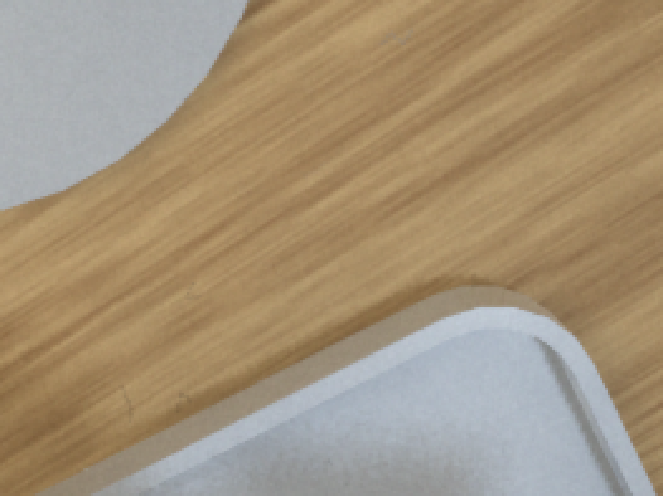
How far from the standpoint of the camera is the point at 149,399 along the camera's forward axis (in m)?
0.172

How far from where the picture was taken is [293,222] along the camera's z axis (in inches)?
6.60

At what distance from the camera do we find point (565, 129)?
6.57 inches

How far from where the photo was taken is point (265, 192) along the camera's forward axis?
0.167 meters

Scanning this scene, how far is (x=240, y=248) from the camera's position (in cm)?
16.8

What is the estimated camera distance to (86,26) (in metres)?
0.157
